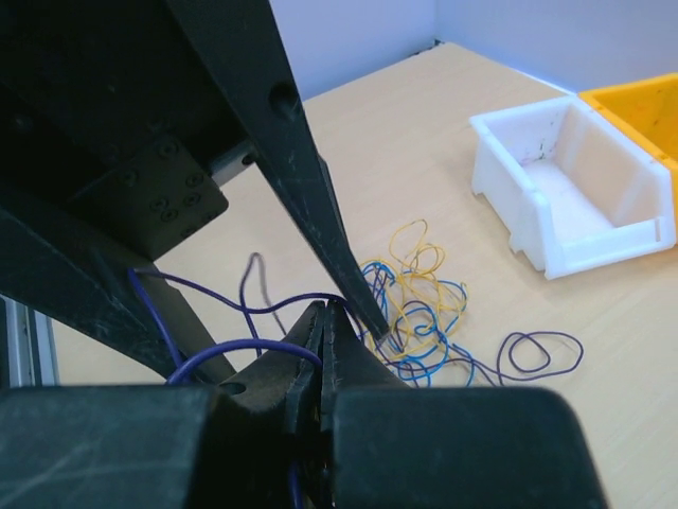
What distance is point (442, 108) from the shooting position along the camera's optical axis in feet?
1.953

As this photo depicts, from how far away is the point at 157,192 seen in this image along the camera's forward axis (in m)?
0.125

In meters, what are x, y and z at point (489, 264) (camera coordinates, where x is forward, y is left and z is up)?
(0.406, -0.145, -0.007)

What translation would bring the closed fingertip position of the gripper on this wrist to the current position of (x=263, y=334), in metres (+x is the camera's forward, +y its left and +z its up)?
(0.236, 0.066, -0.052)

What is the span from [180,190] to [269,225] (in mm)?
350

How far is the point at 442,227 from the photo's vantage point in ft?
1.460

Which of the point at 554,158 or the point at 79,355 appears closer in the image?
the point at 79,355

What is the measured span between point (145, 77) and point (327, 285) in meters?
0.322

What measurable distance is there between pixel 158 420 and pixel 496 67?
29.22 inches

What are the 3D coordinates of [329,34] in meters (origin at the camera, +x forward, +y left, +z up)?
(0.660, 0.018, 0.354)

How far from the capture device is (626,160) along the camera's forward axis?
0.381m

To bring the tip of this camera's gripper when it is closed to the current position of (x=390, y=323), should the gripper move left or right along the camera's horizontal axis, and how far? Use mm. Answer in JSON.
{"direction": "right", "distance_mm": 49}

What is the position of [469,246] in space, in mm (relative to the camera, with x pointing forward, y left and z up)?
(423, -130, 11)

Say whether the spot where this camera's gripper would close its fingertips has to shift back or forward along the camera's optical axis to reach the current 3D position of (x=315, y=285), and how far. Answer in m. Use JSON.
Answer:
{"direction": "forward", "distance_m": 0.265}

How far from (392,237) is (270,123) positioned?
34.6cm

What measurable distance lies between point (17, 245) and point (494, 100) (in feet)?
2.034

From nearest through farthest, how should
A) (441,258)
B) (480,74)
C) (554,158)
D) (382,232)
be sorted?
(441,258) < (382,232) < (554,158) < (480,74)

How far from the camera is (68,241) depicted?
102mm

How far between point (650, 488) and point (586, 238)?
0.614 feet

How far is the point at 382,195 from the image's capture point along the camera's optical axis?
489 millimetres

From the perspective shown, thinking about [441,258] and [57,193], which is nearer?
[57,193]

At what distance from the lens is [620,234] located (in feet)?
1.168

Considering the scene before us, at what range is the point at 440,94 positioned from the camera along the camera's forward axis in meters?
0.620

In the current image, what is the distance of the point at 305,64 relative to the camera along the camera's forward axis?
67.0 centimetres

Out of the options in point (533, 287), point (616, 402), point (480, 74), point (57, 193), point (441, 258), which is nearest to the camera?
point (57, 193)

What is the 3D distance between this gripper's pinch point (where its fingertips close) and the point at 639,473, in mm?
272

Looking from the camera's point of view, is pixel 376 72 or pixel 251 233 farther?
pixel 376 72
